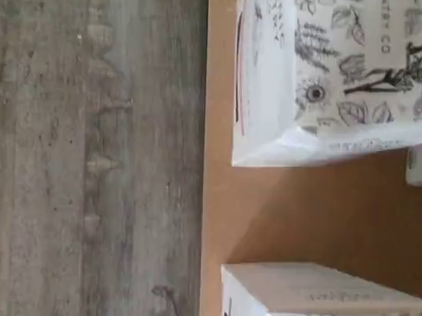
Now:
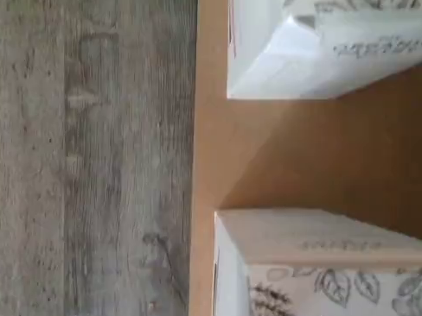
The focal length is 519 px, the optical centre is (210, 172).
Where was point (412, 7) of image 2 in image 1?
[387, 121]
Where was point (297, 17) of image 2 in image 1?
[304, 127]
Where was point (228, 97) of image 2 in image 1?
[233, 165]
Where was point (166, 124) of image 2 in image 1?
[174, 186]
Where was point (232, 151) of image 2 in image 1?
[236, 212]
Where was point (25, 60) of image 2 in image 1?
[50, 130]
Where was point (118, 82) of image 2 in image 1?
[132, 149]
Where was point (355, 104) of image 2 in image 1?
[342, 172]
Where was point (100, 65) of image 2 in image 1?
[116, 134]
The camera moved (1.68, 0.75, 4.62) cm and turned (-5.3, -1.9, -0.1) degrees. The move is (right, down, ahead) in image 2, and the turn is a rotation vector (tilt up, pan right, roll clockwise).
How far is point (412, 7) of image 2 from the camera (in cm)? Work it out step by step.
In image 1: (387, 121)
Lens distortion: small
With the camera's turn undone = (387, 121) rotated by (5.3, 1.9, 0.1) degrees = (409, 71)
Disparity in y = 71 - 7 = 64 px
Pixels from centre = 71 - 172 = -101 px
Depth = (focal length × move down - pixels from centre × move ahead) / disparity = (519 × 0.75 - (-101) × 4.62) / 64 = (389.25 - (-466.62)) / 64 = 855.87 / 64 = 13.4 cm
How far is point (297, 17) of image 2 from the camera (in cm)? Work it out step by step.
In image 1: (304, 127)
Lens distortion: small
With the camera's turn undone = (304, 127) rotated by (5.3, 1.9, 0.1) degrees = (323, 78)
Disparity in y = 78 - 17 = 61 px
Pixels from centre = 78 - 172 = -94 px
Depth = (focal length × move down - pixels from centre × move ahead) / disparity = (519 × 0.75 - (-94) × 4.62) / 61 = (389.25 - (-434.28)) / 61 = 823.53 / 61 = 13.5 cm
